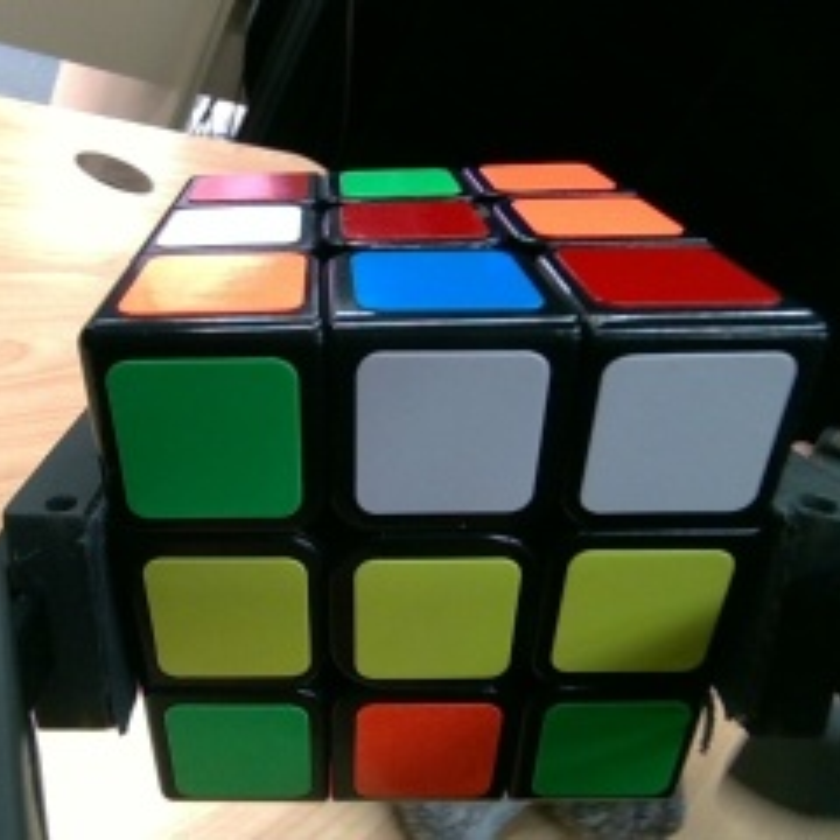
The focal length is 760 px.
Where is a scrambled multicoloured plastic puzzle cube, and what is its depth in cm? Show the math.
Pixel: (449, 379)
Endpoints: (107, 483), (776, 478)
Size in the image = sqrt((776 - 107)**2 + (483 - 478)**2) = 669 px
Physical size ~ 6.4 cm
Distance from the camera = focal length * physical size / size in the image = 760 * 6.4 / 669 = 7.3 cm
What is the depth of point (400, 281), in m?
0.07
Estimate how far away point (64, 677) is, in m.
0.08
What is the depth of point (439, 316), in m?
0.07
